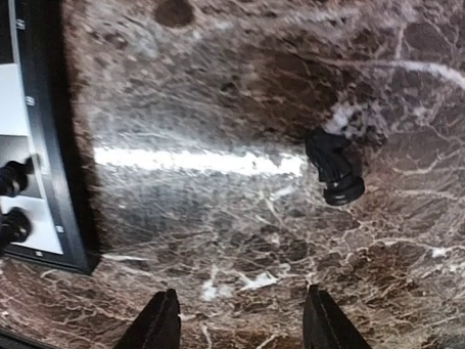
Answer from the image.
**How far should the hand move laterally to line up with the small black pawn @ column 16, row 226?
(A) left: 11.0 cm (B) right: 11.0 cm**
(A) left: 11.0 cm

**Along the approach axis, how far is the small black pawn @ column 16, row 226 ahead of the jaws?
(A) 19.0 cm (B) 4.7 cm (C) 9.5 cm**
(B) 4.7 cm

